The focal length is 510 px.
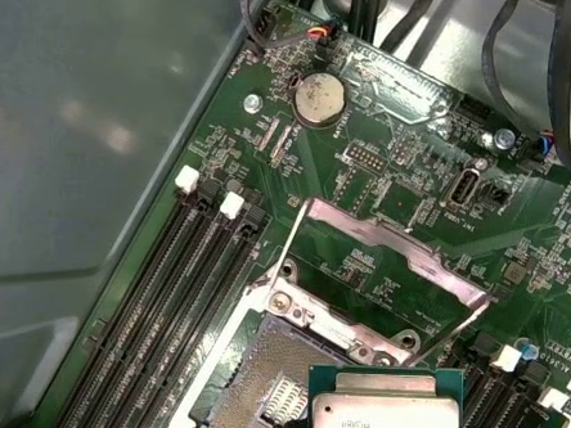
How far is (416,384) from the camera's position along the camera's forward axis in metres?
0.152

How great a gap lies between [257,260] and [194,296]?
30mm

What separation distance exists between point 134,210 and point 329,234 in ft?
0.264

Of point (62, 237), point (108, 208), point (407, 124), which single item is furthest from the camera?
point (407, 124)

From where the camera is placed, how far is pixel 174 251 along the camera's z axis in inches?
8.29

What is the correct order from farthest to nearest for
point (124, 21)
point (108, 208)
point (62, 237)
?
1. point (108, 208)
2. point (62, 237)
3. point (124, 21)

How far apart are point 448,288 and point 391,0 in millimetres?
126

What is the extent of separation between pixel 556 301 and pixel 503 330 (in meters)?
0.023

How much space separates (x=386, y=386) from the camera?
0.153 m

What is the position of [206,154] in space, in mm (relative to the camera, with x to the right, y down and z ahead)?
(-33, -24, 212)

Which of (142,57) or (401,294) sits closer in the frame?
(142,57)

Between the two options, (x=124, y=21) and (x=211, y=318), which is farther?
(x=211, y=318)

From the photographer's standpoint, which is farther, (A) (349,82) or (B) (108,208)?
(A) (349,82)

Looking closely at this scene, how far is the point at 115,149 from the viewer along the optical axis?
0.166m

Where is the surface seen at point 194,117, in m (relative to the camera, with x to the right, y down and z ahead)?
(-0.038, -0.040, 0.212)

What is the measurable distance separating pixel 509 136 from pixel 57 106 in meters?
0.162

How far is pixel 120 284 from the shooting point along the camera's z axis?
8.36 inches

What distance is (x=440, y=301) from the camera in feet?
0.657

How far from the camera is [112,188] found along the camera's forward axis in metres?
0.179

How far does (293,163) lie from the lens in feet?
0.685

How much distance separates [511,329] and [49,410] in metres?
0.194

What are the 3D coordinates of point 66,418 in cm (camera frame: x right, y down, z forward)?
(-9.4, 8.8, 21.1)

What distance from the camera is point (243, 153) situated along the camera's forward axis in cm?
21.1
